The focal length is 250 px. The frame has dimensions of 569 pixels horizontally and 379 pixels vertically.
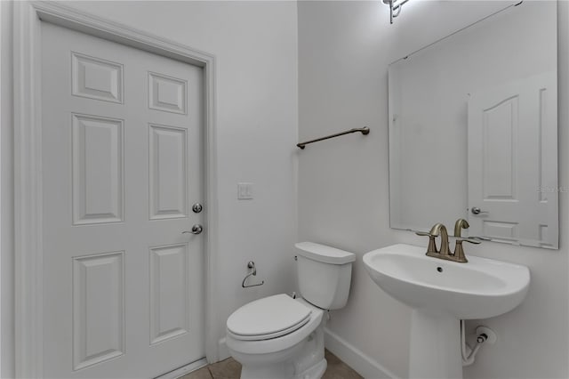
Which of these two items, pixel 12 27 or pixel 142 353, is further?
pixel 142 353

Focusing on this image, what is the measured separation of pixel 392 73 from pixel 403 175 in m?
0.52

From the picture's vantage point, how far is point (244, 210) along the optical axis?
1.63 metres

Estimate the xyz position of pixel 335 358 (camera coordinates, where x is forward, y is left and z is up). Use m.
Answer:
(1.52, -0.32, -1.05)

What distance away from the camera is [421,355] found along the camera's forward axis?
904 mm

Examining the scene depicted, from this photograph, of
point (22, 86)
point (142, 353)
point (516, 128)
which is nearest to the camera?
point (516, 128)

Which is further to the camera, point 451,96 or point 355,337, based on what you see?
point 355,337

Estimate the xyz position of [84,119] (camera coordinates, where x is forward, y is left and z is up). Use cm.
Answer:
(120, 98, 34)

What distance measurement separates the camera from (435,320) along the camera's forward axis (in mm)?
874

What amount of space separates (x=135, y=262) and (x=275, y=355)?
864mm

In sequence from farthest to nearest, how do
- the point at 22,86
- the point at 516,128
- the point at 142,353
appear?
the point at 142,353 → the point at 22,86 → the point at 516,128

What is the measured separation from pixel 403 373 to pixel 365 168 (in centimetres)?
104

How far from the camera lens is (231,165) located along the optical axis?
1.57 meters

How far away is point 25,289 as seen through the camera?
1.02 metres

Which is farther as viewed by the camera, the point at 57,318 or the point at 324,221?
the point at 324,221

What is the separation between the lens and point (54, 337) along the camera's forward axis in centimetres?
113

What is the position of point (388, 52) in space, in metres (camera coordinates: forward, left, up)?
(1.27, -0.53, 0.71)

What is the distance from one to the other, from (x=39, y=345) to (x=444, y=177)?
75.0 inches

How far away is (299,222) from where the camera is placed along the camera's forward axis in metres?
1.87

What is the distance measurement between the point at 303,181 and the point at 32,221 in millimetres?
1454

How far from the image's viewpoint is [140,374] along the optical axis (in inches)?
52.2

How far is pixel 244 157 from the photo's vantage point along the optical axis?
1.62 m

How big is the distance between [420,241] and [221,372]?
1.31m
